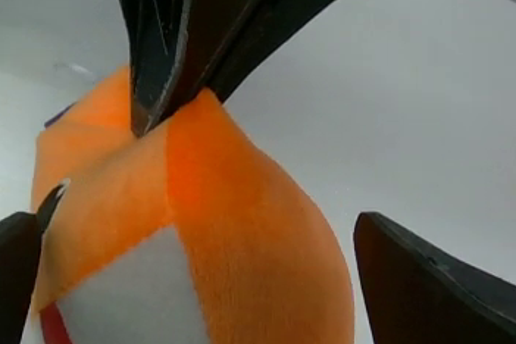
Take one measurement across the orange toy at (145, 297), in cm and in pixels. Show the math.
Actual size ≈ 8.0 cm
Edge pixels: (32, 317), (344, 264)
Size in the image = √((344 - 32)² + (317 - 264)²) = 316 px
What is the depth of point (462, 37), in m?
0.598
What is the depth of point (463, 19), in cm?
60.5
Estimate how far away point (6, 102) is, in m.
0.423
